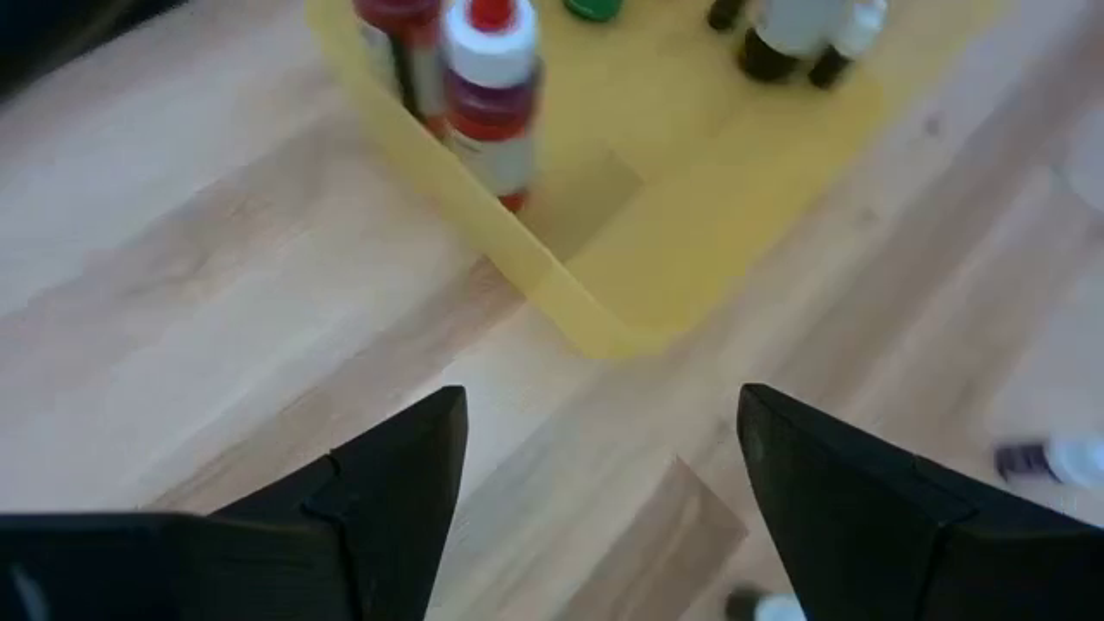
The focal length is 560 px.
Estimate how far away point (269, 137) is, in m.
0.253
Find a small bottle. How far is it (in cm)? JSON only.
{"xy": [492, 71], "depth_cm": 16.6}
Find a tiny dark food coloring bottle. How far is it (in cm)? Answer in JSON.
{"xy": [806, 28], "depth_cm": 26.7}
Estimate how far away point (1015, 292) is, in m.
0.272
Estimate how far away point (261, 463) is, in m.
0.208
